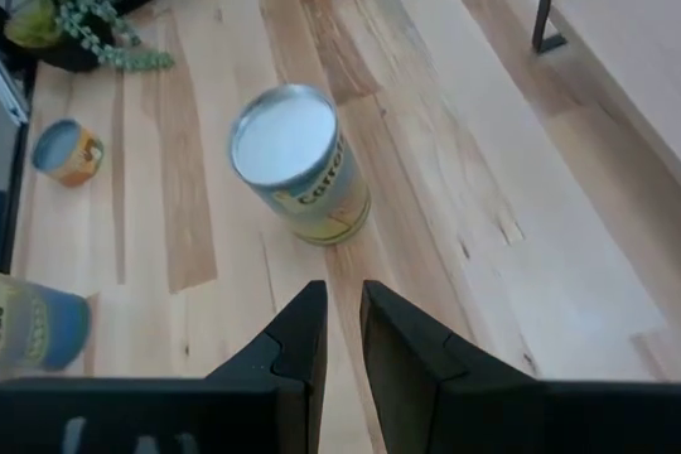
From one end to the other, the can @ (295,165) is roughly 4 inches.
